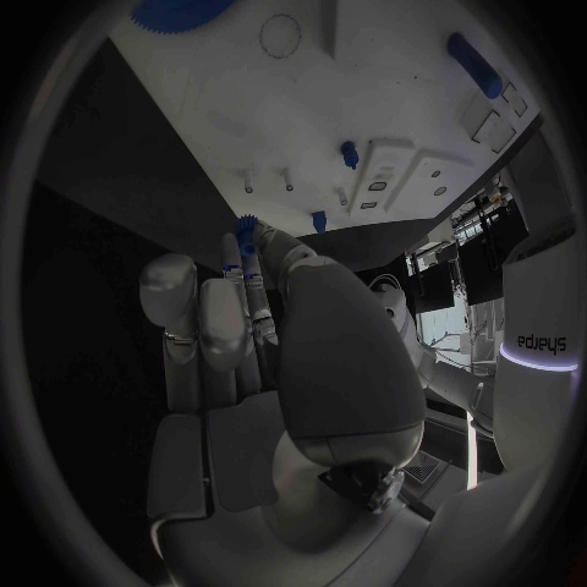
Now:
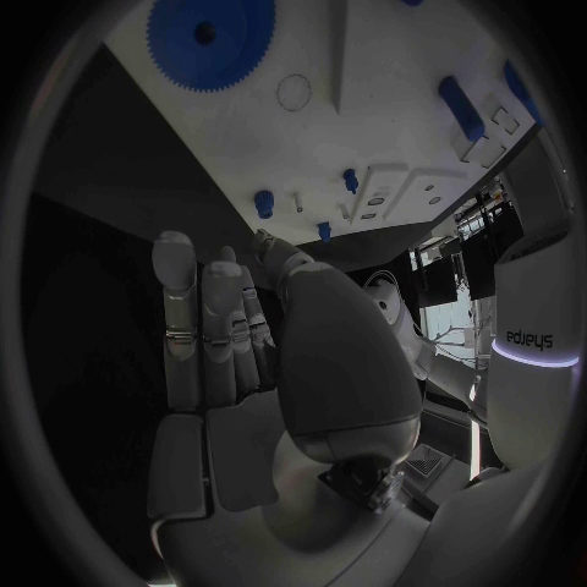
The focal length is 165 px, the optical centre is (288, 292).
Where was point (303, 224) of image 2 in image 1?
[296, 212]
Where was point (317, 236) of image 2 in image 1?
[312, 229]
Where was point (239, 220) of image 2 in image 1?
[222, 204]
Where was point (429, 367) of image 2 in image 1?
[430, 375]
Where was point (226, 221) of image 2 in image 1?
[208, 205]
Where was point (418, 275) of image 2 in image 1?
[415, 280]
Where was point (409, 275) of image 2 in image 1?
[405, 281]
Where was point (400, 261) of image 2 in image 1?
[397, 265]
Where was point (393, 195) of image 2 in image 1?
[396, 179]
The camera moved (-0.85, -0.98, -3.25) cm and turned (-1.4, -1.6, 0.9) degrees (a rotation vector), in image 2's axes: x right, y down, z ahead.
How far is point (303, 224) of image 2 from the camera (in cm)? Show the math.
Match in image 1: (296, 212)
Lens distortion: too large to triangulate
Depth ≈ 25.2 cm
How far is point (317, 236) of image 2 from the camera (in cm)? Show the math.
Match in image 1: (312, 229)
Lens distortion: too large to triangulate
Depth ≈ 30.0 cm
